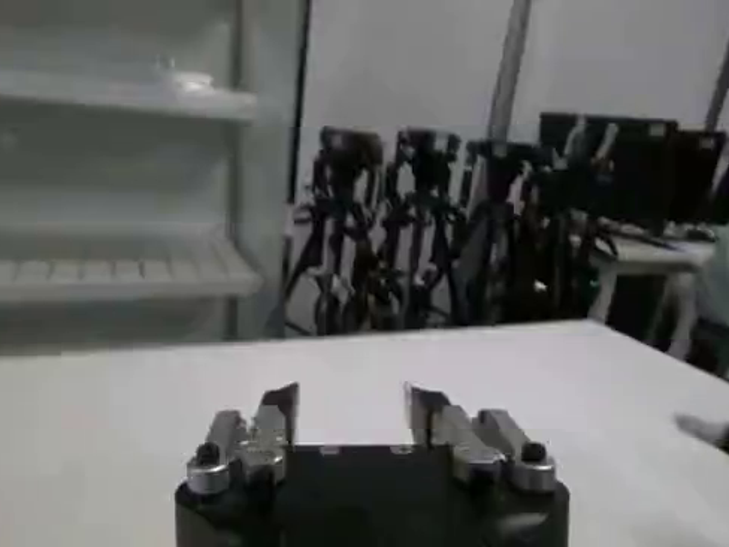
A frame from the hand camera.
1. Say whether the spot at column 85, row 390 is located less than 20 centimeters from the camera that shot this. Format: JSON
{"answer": false}
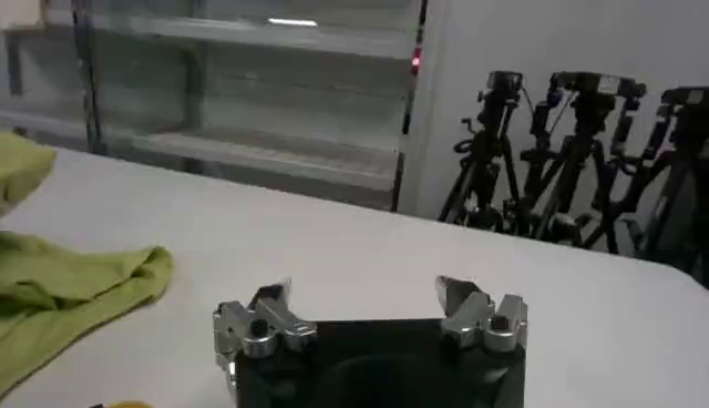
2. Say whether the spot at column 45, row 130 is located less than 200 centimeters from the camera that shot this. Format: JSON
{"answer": true}
